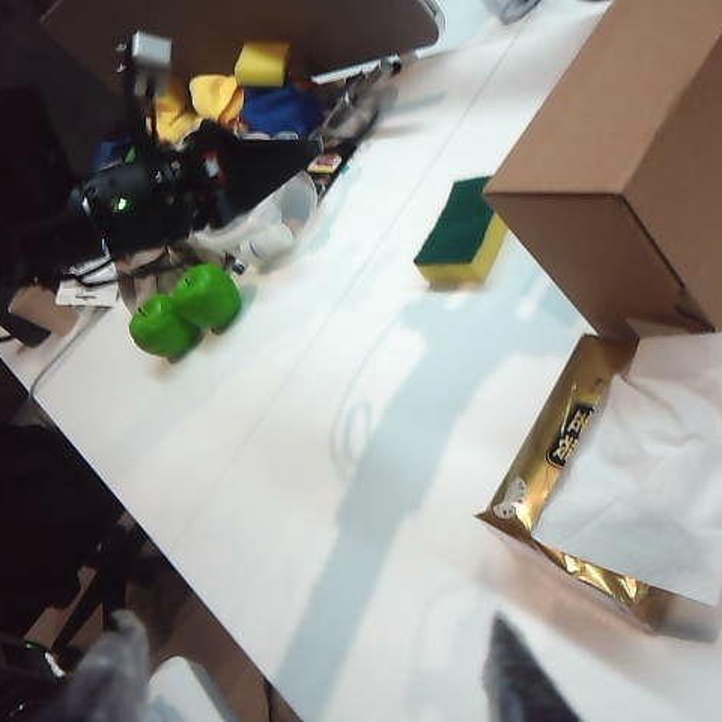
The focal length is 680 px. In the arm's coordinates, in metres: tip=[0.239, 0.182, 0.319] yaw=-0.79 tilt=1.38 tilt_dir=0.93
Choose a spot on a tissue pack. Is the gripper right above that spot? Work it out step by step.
Tissue pack: pixel (518, 503)
Spot straight below the gripper: below the picture
Offset right in the picture ≈ -0.072 m
Offset up in the picture ≈ 0.166 m
Picture right, in the arm's axes = (cos(yaw), sin(yaw)) = (cos(-0.79), sin(-0.79)) = (0.704, -0.710)
Picture up, in the arm's axes = (-sin(yaw), cos(yaw)) = (0.710, 0.704)
Move = offset right × picture right + offset up × picture up = -0.072 × (0.704, -0.710) + 0.166 × (0.710, 0.704) = (0.067, 0.168) m
New position = tip + move = (0.239, 0.182) + (0.067, 0.168) = (0.306, 0.350) m
Distance to move = √(0.067² + 0.168²) = 0.181 m
Lined up (within 0.02 m)? 0.181 ≥ 0.02, so no
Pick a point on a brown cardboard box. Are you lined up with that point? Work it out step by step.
Brown cardboard box: pixel (679, 184)
Spot straight below the gripper: below the picture
Offset right in the picture ≈ 0.067 m
Offset up in the picture ≈ 0.235 m
Picture right, in the arm's axes = (cos(yaw), sin(yaw)) = (cos(-0.79), sin(-0.79)) = (0.704, -0.710)
Picture up, in the arm's axes = (-sin(yaw), cos(yaw)) = (0.710, 0.704)
Move = offset right × picture right + offset up × picture up = 0.067 × (0.704, -0.710) + 0.235 × (0.710, 0.704) = (0.214, 0.118) m
New position = tip + move = (0.239, 0.182) + (0.214, 0.118) = (0.453, 0.300) m
Distance to move = √(0.214² + 0.118²) = 0.244 m
Lined up (within 0.02 m)? 0.244 ≥ 0.02, so no
